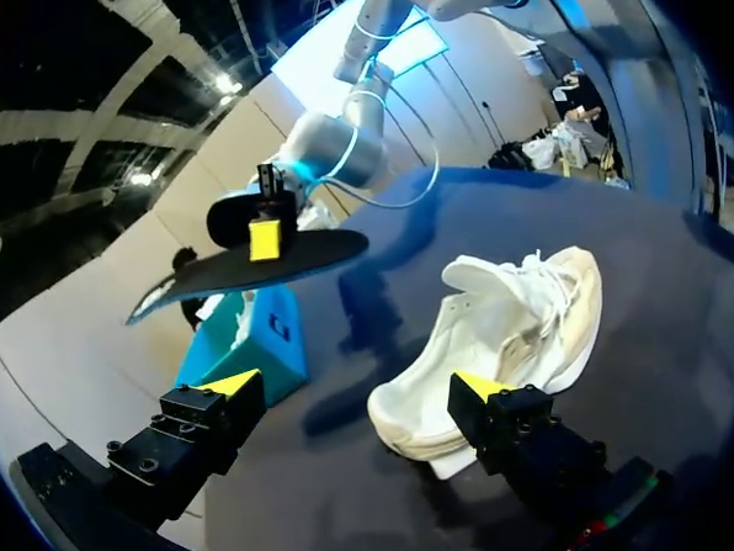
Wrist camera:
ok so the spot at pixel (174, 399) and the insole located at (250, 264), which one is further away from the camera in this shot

Of the spot at pixel (174, 399) and the insole located at (250, 264), the one sitting further away is the insole located at (250, 264).

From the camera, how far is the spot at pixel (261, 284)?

In camera coordinates, the spot at pixel (261, 284) has a depth of 17.0cm.

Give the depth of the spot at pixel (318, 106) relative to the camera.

The spot at pixel (318, 106) lies at roughly 152.4cm from the camera.

